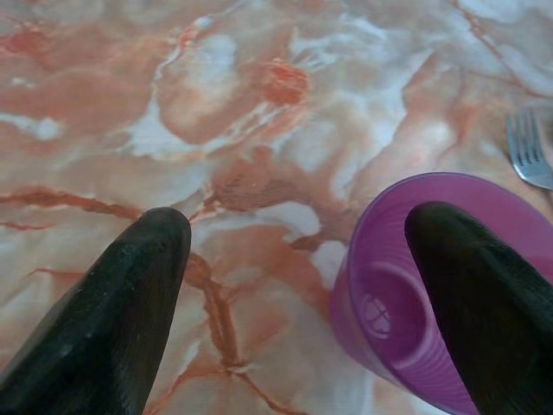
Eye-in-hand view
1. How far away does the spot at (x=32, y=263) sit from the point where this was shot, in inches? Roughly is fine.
~7 in
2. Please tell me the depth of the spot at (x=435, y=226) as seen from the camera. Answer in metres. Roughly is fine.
~0.09 m
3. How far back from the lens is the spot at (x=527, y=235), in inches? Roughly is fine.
~4 in
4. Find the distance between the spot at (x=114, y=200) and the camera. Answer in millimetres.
~201 mm
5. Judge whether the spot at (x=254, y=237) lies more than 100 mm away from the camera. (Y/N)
Y
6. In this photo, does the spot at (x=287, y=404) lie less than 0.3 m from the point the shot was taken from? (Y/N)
Y
